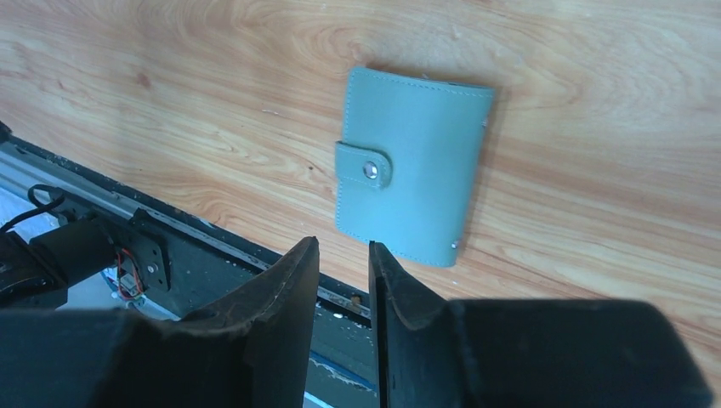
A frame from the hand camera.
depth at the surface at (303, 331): 12 centimeters
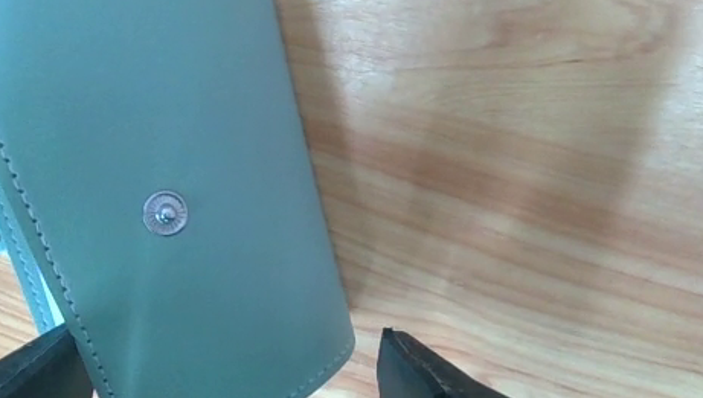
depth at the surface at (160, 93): 13 centimeters
